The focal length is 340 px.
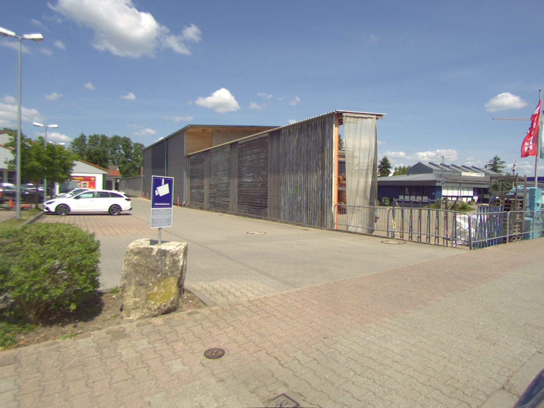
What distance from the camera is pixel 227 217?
2129 centimetres

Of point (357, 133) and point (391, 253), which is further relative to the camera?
point (357, 133)

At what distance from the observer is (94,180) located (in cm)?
5375

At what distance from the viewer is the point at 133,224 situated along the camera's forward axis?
15254mm

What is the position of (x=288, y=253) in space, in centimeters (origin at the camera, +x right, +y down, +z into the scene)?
(40, 117, 826)

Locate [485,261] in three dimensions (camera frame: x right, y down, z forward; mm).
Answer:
(4790, 1242, 7421)

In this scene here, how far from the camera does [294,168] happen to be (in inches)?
668

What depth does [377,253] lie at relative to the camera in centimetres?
847

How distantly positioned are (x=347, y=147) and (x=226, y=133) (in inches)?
908

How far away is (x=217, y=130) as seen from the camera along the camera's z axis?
114ft

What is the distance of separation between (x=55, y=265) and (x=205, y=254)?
2917 millimetres

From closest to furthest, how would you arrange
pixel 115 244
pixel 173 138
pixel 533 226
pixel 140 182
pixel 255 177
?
pixel 115 244 < pixel 533 226 < pixel 255 177 < pixel 173 138 < pixel 140 182

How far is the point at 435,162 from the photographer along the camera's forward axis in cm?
5895

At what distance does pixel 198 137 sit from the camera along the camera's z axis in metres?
34.0

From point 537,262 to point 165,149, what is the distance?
124ft

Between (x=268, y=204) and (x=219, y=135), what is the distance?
1784 cm

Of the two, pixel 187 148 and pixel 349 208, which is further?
pixel 187 148

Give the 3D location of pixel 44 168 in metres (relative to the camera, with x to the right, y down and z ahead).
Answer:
(-13.14, -1.99, 19.94)

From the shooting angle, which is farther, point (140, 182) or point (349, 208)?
point (140, 182)

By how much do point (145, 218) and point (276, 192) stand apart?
736cm

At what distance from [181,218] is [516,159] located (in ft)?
112

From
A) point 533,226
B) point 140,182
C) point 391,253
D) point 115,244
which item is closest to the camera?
point 391,253

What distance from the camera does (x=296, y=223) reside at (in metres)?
16.7
